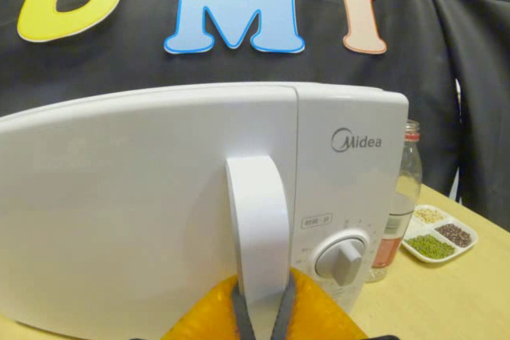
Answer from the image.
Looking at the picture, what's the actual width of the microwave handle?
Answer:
~0.022 m
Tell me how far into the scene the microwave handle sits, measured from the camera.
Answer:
~0.099 m
